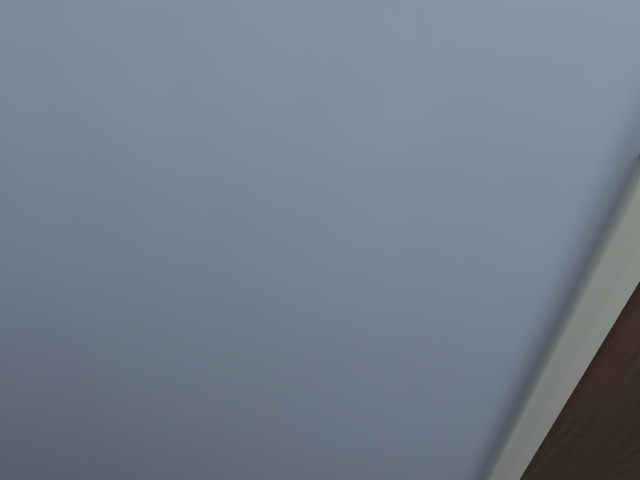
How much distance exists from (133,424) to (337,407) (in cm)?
37.3

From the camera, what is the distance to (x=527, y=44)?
25.8 cm

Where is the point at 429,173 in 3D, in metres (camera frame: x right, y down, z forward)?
(0.101, -0.062, 0.316)

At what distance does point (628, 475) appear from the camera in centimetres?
53.4

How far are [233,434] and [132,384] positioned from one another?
18.7 cm

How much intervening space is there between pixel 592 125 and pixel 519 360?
0.287m

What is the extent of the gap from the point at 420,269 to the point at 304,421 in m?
0.337

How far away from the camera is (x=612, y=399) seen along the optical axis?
1.475ft

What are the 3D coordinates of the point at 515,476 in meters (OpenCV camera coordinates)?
(0.311, 0.376, 0.543)

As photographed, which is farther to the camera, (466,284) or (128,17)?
(466,284)

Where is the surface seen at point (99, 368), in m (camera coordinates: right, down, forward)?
(-0.340, 0.198, 0.526)

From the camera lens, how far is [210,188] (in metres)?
0.347

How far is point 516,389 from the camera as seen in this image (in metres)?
0.456

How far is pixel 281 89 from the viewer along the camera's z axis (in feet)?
0.957

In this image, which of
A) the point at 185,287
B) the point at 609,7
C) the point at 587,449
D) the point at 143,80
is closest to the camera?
the point at 609,7

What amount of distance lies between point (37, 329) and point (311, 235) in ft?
1.443

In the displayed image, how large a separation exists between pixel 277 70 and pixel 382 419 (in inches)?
19.49

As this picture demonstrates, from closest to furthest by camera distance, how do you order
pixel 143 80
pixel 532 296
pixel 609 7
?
pixel 609 7 → pixel 143 80 → pixel 532 296

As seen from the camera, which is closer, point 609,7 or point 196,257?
point 609,7

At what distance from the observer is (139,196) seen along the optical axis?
0.361m

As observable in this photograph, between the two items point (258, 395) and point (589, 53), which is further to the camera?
point (258, 395)

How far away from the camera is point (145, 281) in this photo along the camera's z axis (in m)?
0.423

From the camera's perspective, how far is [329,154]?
317mm
